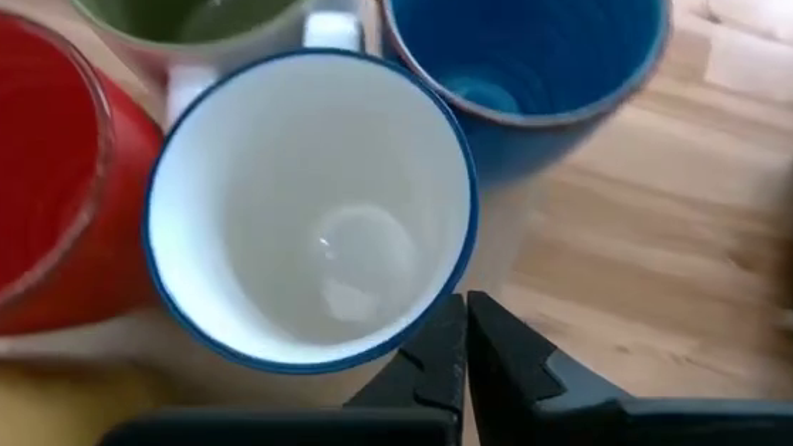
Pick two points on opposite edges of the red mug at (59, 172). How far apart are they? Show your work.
Physical span ≈ 8.2 cm
Endpoints: (59, 34), (59, 327)
Span in pixels = 327 - 34 = 293 px
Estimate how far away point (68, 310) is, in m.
0.127
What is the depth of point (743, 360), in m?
0.263
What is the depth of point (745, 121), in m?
0.291
